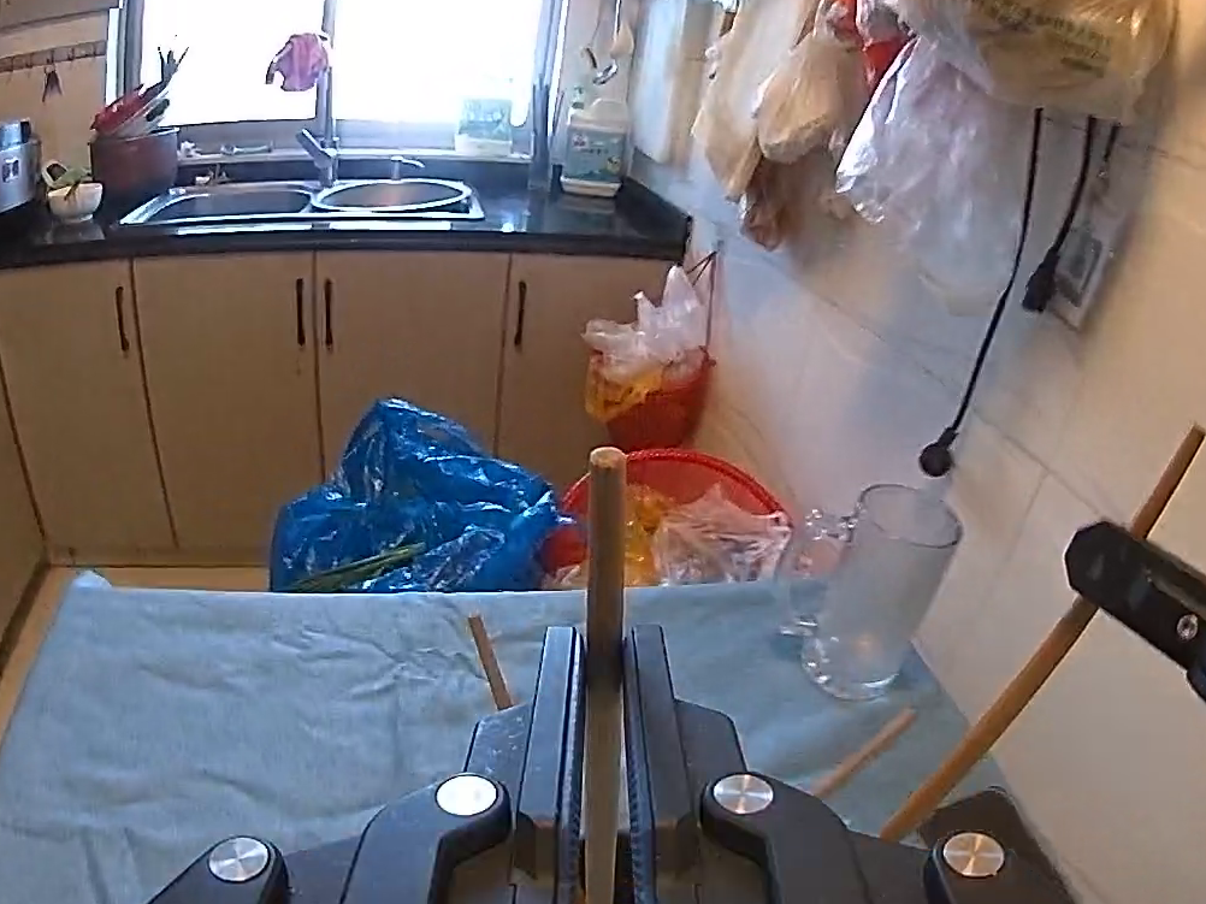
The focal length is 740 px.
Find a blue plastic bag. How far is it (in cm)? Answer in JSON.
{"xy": [419, 483], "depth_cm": 86.8}
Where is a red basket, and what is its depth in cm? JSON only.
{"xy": [673, 472], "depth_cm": 100.8}
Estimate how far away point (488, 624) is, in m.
0.543
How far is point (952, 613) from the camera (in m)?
0.702
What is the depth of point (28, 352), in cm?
113.9
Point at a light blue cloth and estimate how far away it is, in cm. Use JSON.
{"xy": [172, 721], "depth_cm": 40.5}
